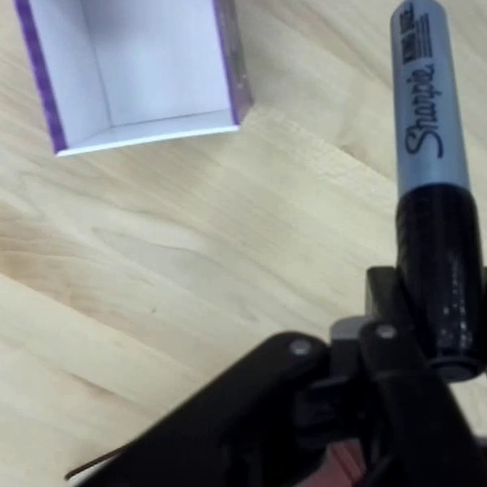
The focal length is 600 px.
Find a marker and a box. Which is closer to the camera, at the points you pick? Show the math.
Marker: pixel (433, 173), depth: about 16.6 cm
Box: pixel (153, 46), depth: about 31.8 cm
Depths: 16.6 < 31.8
Closer: marker
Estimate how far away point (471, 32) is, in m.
0.327
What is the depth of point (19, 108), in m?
0.328
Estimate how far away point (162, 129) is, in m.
0.289
